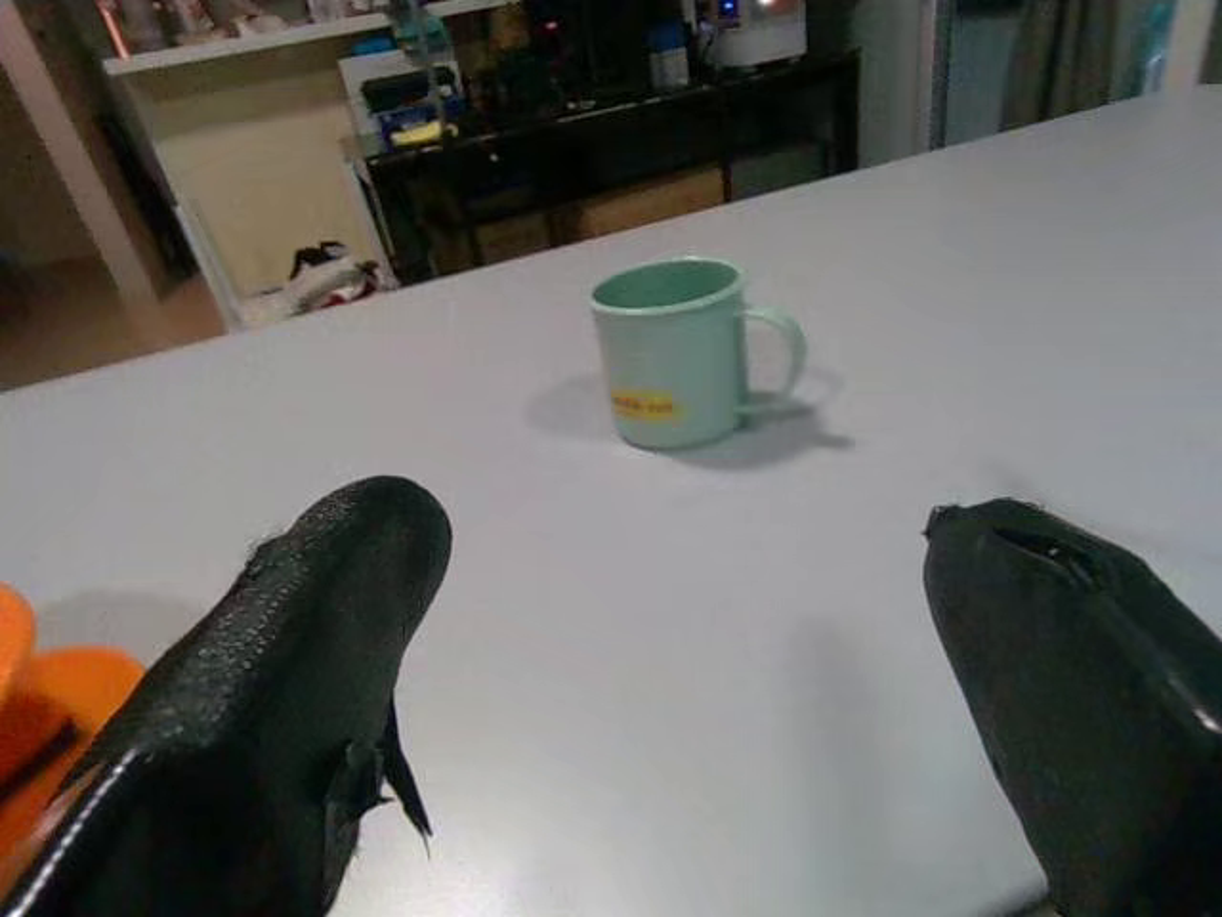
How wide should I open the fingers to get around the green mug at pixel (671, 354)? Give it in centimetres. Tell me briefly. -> In reality, the green mug at pixel (671, 354) is 9.3 cm wide.
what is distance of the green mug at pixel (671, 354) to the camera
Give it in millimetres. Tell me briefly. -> The camera is separated from the green mug at pixel (671, 354) by 355 mm.
